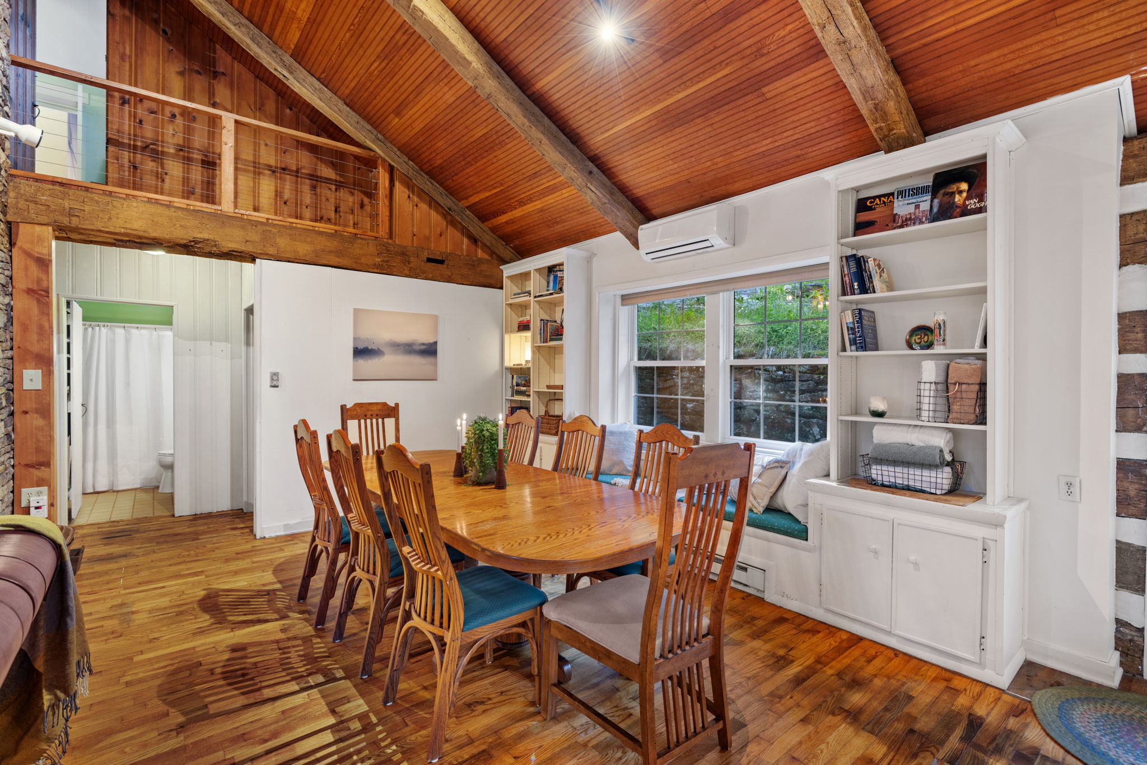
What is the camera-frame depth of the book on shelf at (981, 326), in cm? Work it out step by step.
Edges: (983, 303), (982, 348)
Physical span across the line of sight ≈ 20.4 cm
Span in the image = sqrt((983 - 982)^2 + (348 - 303)^2) = 45 px
Focal length ≈ 560 px
Distance = focal length * physical span / span in the image = 560 * 20.4 / 45 = 253.9 cm
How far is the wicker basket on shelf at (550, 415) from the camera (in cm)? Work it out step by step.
Edges: (551, 399), (550, 435)
Physical span across the line of sight ≈ 29.4 cm
Span in the image = sqrt((551 - 550)^2 + (435 - 399)^2) = 36 px
Distance = focal length * physical span / span in the image = 560 * 29.4 / 36 = 457.3 cm
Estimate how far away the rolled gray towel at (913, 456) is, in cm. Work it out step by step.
Edges: (869, 453), (946, 457)
Physical span across the line of sight ≈ 36.8 cm
Span in the image = sqrt((946 - 869)^2 + (457 - 453)^2) = 77 px
Distance = focal length * physical span / span in the image = 560 * 36.8 / 77 = 267.6 cm
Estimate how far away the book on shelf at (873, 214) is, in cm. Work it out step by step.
Edges: (873, 195), (873, 233)
Physical span across the line of sight ≈ 19.6 cm
Span in the image = 233 - 195 = 38 px
Distance = focal length * physical span / span in the image = 560 * 19.6 / 38 = 288.8 cm
